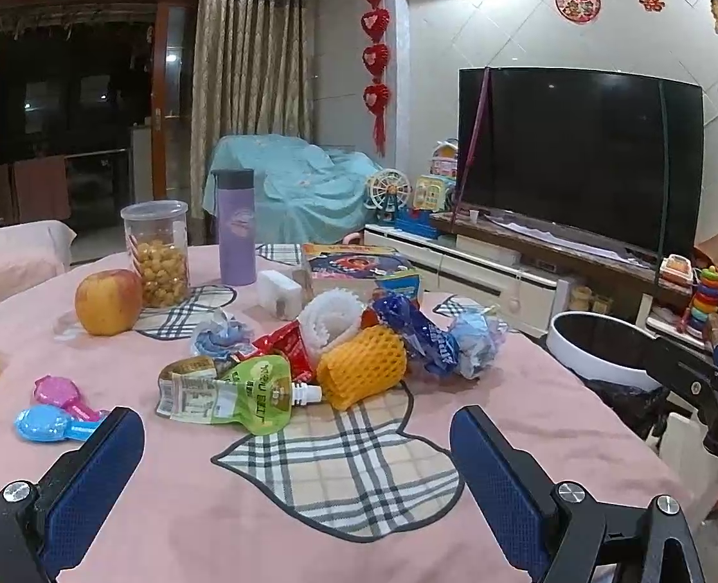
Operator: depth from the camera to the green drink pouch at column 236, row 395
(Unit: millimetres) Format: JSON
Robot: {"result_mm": 327}
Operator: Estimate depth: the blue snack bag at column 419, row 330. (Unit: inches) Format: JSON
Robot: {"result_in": 15.1}
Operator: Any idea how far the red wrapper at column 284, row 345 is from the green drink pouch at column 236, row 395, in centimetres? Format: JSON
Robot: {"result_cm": 7.4}
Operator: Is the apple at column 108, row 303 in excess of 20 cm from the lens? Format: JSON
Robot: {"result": true}
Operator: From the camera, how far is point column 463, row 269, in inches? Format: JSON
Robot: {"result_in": 70.1}
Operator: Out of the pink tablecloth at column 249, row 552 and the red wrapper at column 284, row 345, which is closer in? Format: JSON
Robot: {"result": "pink tablecloth"}
